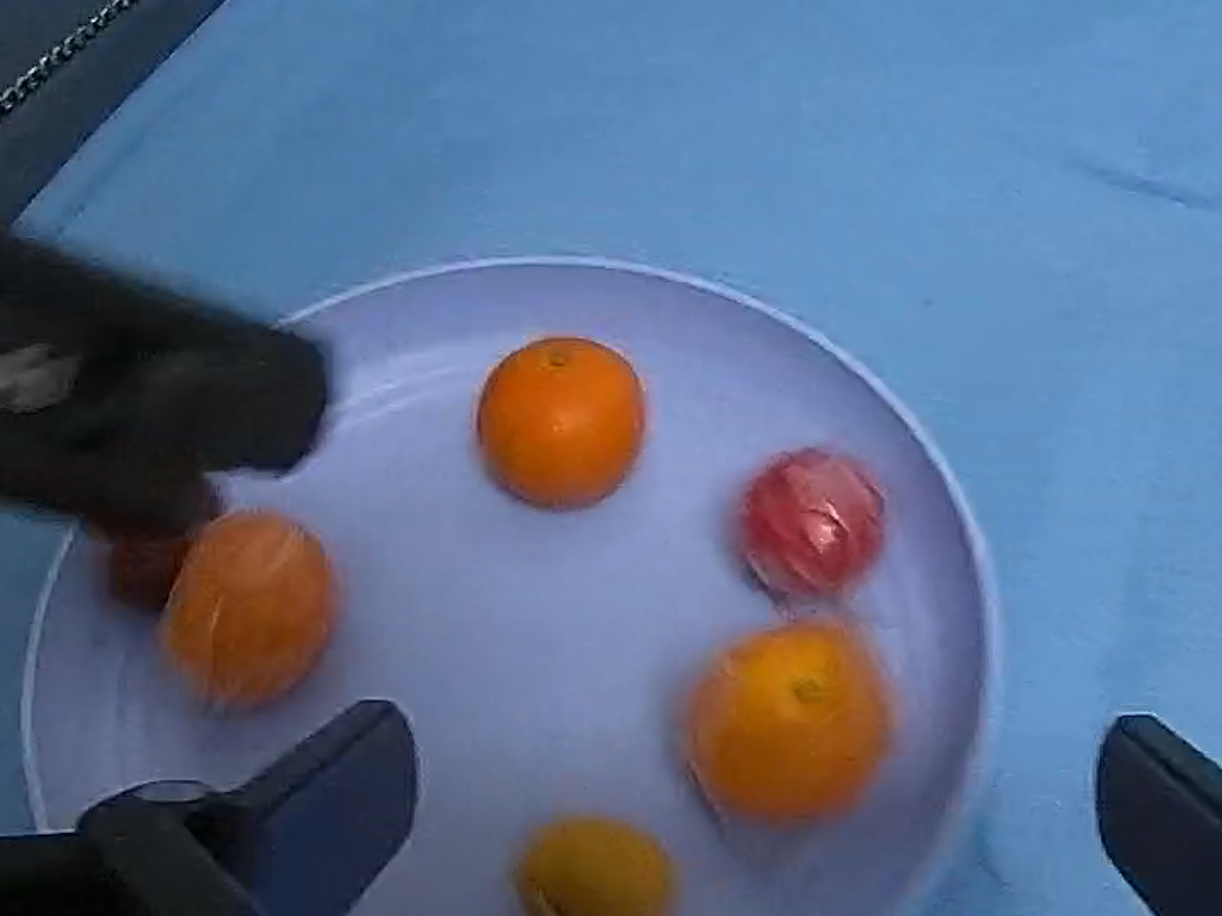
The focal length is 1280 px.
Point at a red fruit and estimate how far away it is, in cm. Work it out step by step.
Position in the image: (811, 512)
Endpoints: (736, 522), (882, 522)
Span in pixels = 882 - 736 = 146 px
Physical span ~ 3.0 cm
Distance from the camera = focal length * physical span / span in pixels = 1280 * 3.0 / 146 = 26.3 cm
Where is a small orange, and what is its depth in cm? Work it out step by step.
Position in the image: (565, 405)
Endpoints: (533, 501), (587, 340)
Span in pixels = sqrt((587 - 533)**2 + (501 - 340)**2) = 170 px
Physical span ~ 3.8 cm
Distance from the camera = focal length * physical span / span in pixels = 1280 * 3.8 / 170 = 28.6 cm
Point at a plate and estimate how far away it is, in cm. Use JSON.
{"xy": [536, 643], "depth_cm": 26.2}
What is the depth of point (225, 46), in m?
0.394
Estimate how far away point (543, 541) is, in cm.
27.8
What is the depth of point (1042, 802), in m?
0.241
